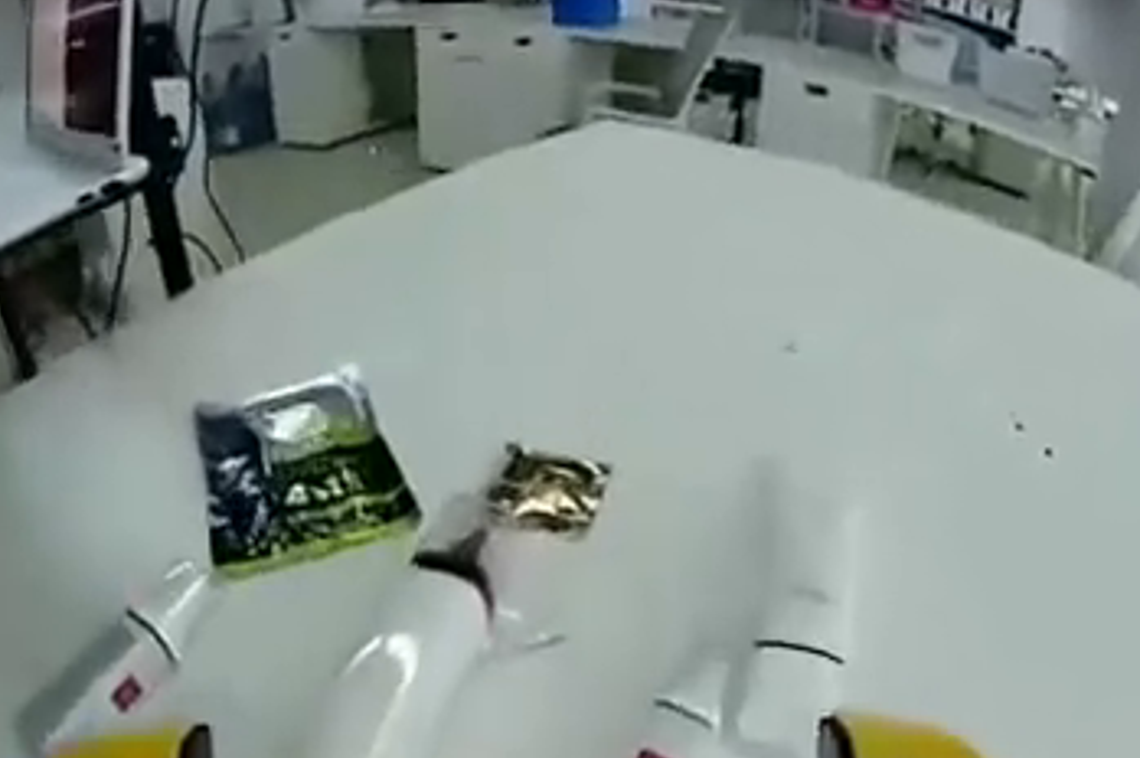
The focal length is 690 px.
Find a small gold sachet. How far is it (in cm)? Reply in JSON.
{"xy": [547, 491], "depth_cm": 38.5}
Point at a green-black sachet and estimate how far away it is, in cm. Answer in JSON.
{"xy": [302, 475], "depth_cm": 39.1}
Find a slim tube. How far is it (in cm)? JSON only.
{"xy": [125, 658], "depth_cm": 25.9}
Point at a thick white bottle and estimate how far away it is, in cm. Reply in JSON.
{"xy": [377, 720], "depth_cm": 24.3}
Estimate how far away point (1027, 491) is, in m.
0.372
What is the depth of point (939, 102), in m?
1.815
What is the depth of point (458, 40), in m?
2.631
